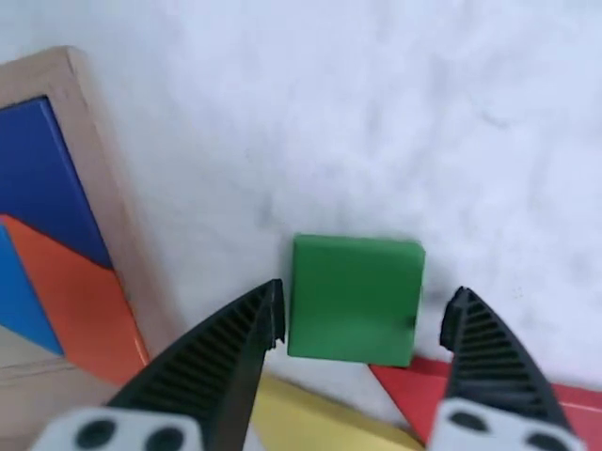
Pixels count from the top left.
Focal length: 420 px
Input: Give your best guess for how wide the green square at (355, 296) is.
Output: ~3.6 cm
